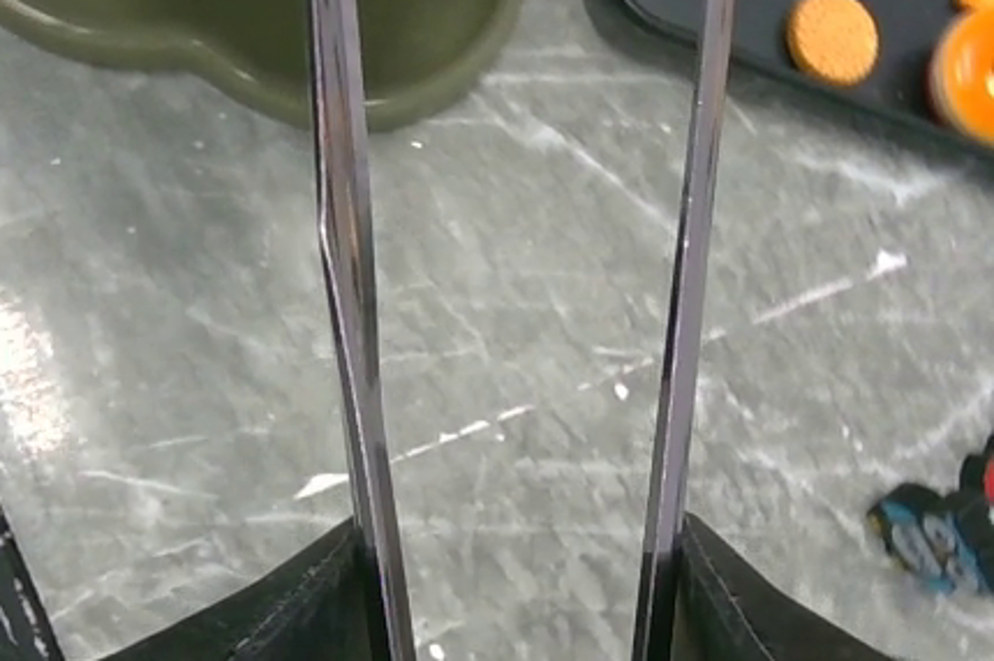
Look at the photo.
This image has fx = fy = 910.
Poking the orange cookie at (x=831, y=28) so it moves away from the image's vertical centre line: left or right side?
left
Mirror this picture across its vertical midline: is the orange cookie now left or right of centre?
left
